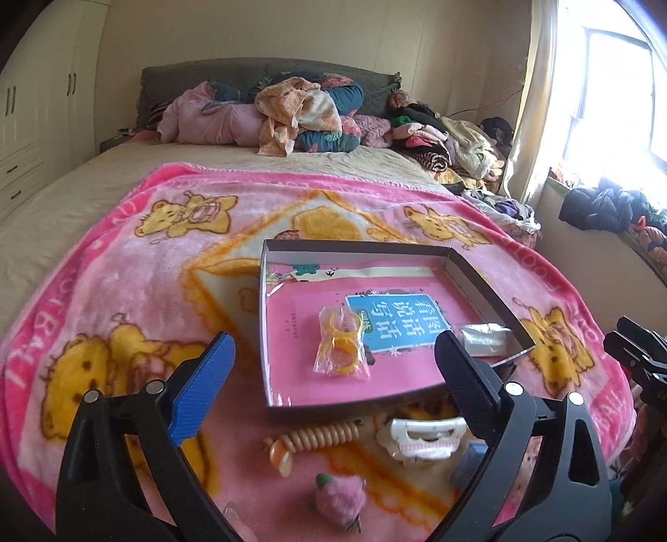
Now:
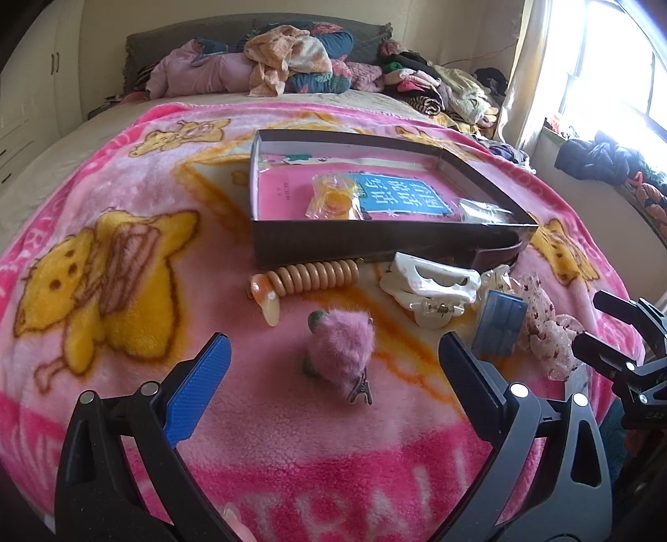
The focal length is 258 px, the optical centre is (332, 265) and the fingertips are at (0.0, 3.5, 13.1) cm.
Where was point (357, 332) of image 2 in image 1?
[353, 499]
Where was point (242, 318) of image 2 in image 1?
[261, 469]
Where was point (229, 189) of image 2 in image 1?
[237, 315]
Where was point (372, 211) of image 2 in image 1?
[375, 351]
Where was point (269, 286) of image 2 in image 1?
[283, 450]
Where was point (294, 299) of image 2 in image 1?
[303, 453]
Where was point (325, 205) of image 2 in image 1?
[331, 356]
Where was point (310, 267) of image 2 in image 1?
[317, 431]
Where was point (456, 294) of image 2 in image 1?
[440, 449]
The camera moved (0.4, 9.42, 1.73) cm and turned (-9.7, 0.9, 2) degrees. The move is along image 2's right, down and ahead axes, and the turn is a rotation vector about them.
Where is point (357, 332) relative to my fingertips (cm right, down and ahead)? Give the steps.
In image 1: (353, 499)
Lens distortion: too large to triangulate
Depth by eye: about 11.7 cm
Right of the camera = (x - centre x) * depth / focal length = (357 - 332) * 11.7 / 258 = 1.1 cm
Down from the camera = (y - centre y) * depth / focal length = (332 - 265) * 11.7 / 258 = 3.0 cm
From the fingertips = (right, down, depth) - fingertips = (1.1, 3.0, 11.7) - (0.0, 3.5, 13.1) = (1.1, -0.5, -1.4) cm
Would the fingertips close on that exact spot? yes
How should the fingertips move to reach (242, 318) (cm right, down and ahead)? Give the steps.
In image 1: (261, 469)
Lens distortion: too large to triangulate
Depth by eye: about 14.5 cm
Right of the camera: about -5.4 cm
Down from the camera: about 3.2 cm
From the fingertips = (right, down, depth) - fingertips = (-5.4, 3.2, 14.5) - (0.0, 3.5, 13.1) = (-5.4, -0.3, 1.4) cm
Would the fingertips close on that exact spot? no
